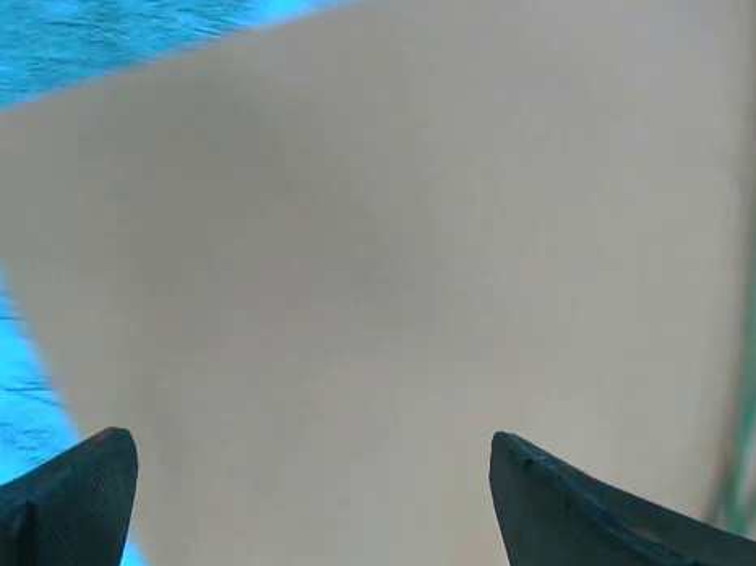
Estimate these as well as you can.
Operator: Lateral shift needed to align the end effector with the paper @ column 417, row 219, in inches? Answer in JSON. Positive means right.
Robot: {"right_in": 1.6}
Operator: Teleop check — nudging the hand 8 inches forward, would it still be short of the paper? Answer in JSON.
Robot: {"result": false}
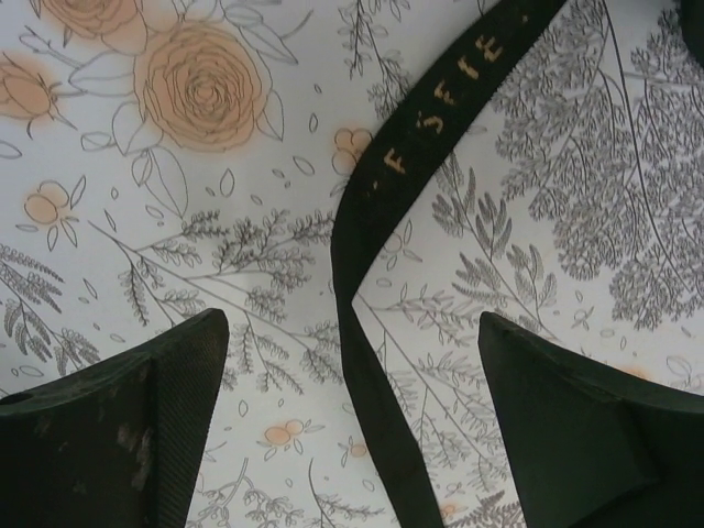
Operator: Lateral shift needed to align the end effector with the black ribbon @ column 419, row 136, in inches? Answer in JSON. Positive means right.
Robot: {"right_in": 0.9}
Operator: Teleop check — nudging the hand 4 inches forward, would it still be short of the black ribbon @ column 419, row 136? Answer in JSON.
Robot: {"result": false}
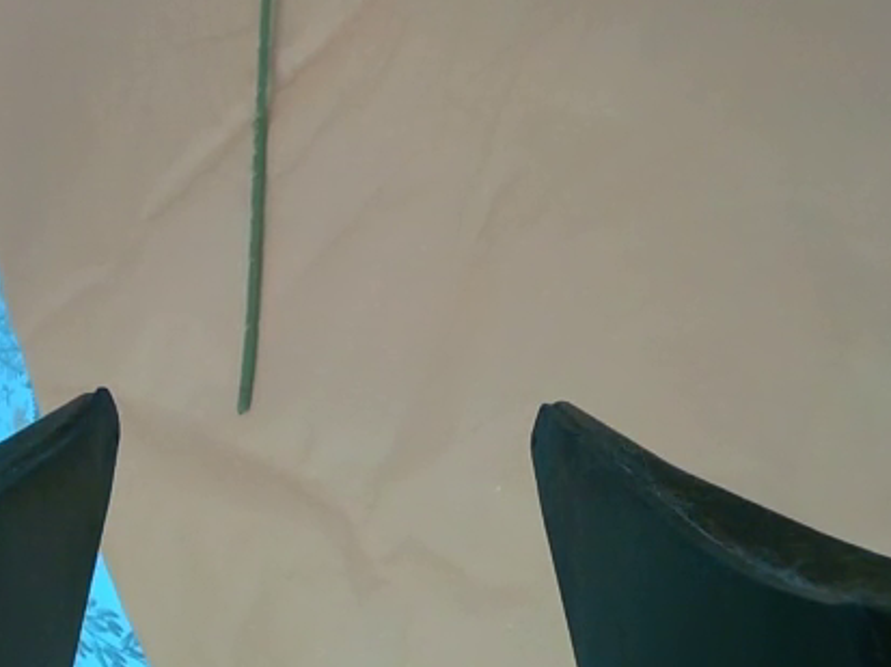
Operator: Lateral shift needed to align the end effector with the paper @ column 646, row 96, in inches? Answer in JSON. Use signs: + is right.
Robot: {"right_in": 4.3}
Operator: Teleop check — nudging the hand 3 inches forward, would it still be short of the paper? Answer in JSON.
Robot: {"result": true}
